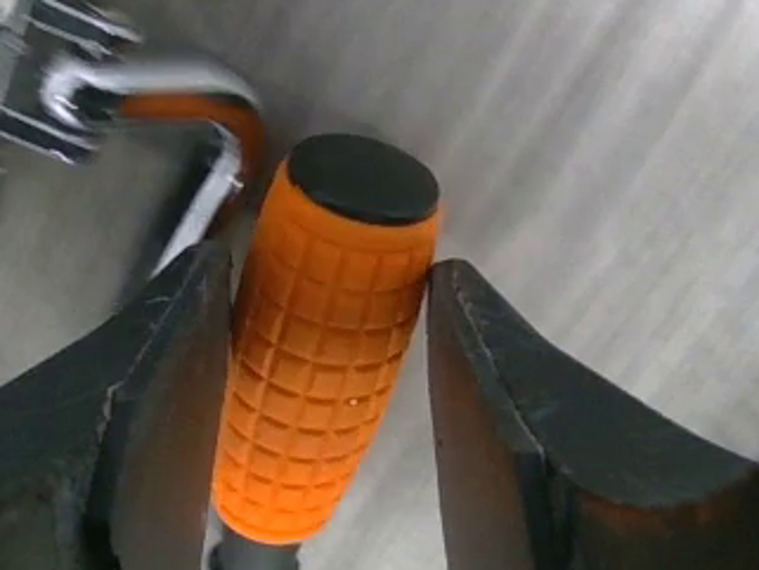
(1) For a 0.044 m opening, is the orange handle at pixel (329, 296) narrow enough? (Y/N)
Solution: Y
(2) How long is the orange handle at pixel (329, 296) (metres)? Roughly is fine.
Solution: 0.06 m
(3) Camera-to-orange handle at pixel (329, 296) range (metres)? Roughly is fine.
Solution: 0.13 m
